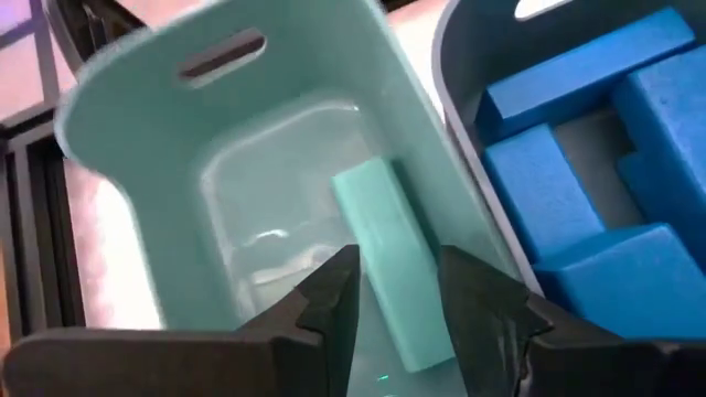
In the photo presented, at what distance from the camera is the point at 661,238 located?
0.103 m

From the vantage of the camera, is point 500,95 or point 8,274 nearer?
point 500,95

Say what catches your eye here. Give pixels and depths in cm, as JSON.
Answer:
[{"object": "teal bin", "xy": [134, 100], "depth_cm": 12.7}]

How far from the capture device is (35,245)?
0.539 feet

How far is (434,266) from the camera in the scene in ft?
0.411

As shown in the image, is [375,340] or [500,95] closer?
[500,95]

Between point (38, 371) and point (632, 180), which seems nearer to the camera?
point (38, 371)

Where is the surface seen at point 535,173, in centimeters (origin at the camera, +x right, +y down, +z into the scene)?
(6.1, -1.0, 12.1)

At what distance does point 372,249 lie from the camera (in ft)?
0.426

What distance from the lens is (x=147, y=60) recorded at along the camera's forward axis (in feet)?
0.390

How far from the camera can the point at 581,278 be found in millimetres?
105

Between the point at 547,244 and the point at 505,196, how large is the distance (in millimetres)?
20

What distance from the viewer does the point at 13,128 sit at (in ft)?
0.585

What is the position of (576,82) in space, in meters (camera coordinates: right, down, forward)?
(0.070, -0.038, 0.113)

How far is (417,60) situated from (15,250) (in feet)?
0.675

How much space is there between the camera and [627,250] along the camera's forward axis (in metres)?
0.104

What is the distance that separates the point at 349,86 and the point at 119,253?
13.6 cm

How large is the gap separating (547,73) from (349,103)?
0.076 metres
